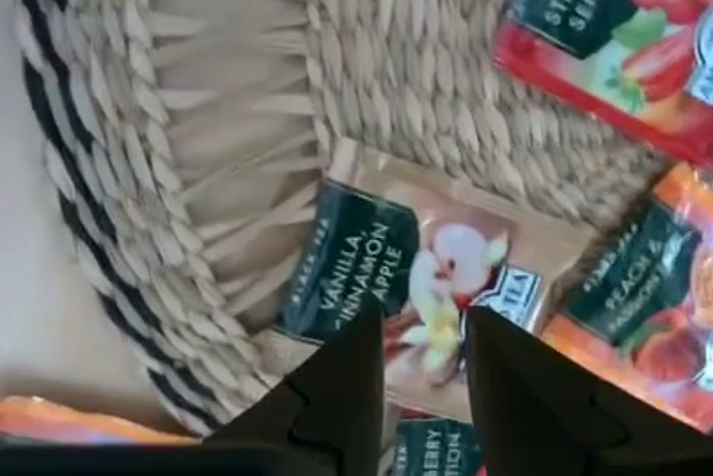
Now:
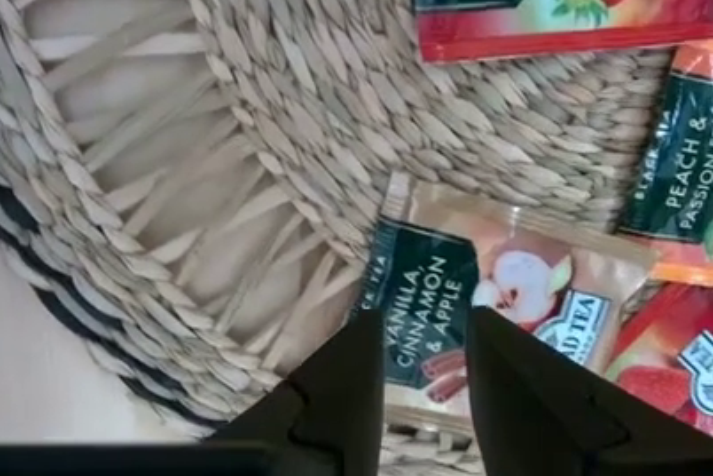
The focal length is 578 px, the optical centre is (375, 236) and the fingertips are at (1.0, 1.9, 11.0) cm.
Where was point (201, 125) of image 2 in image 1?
[272, 4]
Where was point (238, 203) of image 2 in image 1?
[266, 91]
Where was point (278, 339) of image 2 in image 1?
[229, 238]
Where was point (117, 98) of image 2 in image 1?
out of view
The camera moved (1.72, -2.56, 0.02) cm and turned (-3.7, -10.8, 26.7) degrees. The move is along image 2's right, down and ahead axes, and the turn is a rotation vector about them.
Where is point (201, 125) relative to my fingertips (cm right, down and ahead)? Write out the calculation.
Same point in image 1: (272, 4)
Lens distortion: small
With the camera's turn undone = (272, 4) rotated by (3.7, 10.8, -26.7) degrees = (276, 16)
Disparity in y = 16 - 125 = -109 px
Pixels from centre = 16 - 236 = -220 px
Depth = (focal length × move down - pixels from centre × move ahead) / disparity = (578 × (-2.56) - (-220) × 0.02) / (-109) = (-1479.68 - (-4.4)) / (-109) = -1475.28 / (-109) = 13.5 cm
Right of the camera = (x - centre x) × depth / focal length = (201 - 375) × 13.5 / 578 = -4.1 cm
Down from the camera = (y - centre y) × depth / focal length = (125 - 236) × 13.5 / 578 = -2.6 cm
Offset = (right, down, depth) - fingertips = (-4.1, -2.6, 13.5) - (1.0, 1.9, 11.0) = (-5.1, -4.5, 2.5) cm
Between the fingers? no
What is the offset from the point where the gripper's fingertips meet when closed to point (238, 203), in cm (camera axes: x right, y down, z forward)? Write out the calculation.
Same point in image 1: (266, 91)
Lens distortion: small
With the camera's turn undone = (266, 91) rotated by (3.7, 10.8, -26.7) degrees = (311, 96)
Disparity in y = 96 - 203 = -107 px
Pixels from centre = 96 - 236 = -140 px
Depth = (focal length × move down - pixels from centre × move ahead) / disparity = (578 × (-2.56) - (-140) × 0.02) / (-107) = (-1479.68 - (-2.8)) / (-107) = -1476.88 / (-107) = 13.8 cm
Right of the camera = (x - centre x) × depth / focal length = (238 - 375) × 13.8 / 578 = -3.3 cm
Down from the camera = (y - centre y) × depth / focal length = (203 - 236) × 13.8 / 578 = -0.8 cm
Offset = (right, down, depth) - fingertips = (-3.3, -0.8, 13.8) - (1.0, 1.9, 11.0) = (-4.3, -2.7, 2.8) cm
Between the fingers? no
